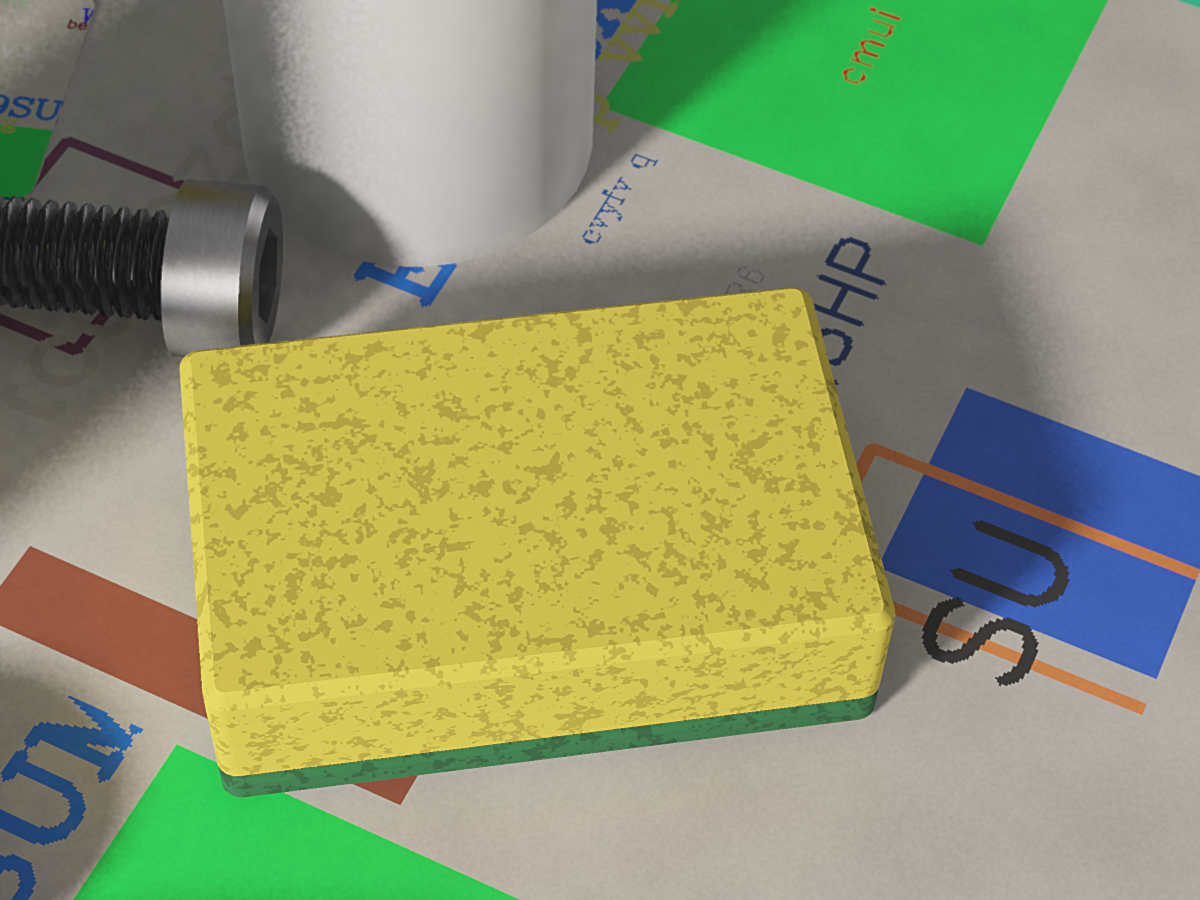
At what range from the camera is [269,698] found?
1.188 feet

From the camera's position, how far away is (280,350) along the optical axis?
39.9cm

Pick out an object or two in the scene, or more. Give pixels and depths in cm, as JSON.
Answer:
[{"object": "sponge", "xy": [526, 540], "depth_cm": 37.8}]

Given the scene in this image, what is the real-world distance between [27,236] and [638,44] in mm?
130

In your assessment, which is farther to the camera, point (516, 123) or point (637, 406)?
point (516, 123)

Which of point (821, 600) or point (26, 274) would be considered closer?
point (821, 600)

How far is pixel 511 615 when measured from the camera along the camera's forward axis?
0.37 metres

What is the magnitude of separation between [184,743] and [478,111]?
118 mm

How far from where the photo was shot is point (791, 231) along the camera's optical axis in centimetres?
45.6

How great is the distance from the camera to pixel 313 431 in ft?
1.28

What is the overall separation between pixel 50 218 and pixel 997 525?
0.560 feet

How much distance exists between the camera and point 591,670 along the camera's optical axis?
1.209ft

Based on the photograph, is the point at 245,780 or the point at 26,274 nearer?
the point at 245,780

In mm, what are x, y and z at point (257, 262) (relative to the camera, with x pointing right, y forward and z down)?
(-58, 416, -32)

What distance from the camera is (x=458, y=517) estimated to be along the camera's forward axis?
38.0 centimetres

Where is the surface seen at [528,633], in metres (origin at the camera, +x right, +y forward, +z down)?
(-0.011, 0.368, 0.028)

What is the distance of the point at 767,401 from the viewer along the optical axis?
0.40 metres

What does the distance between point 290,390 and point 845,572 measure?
0.09 metres
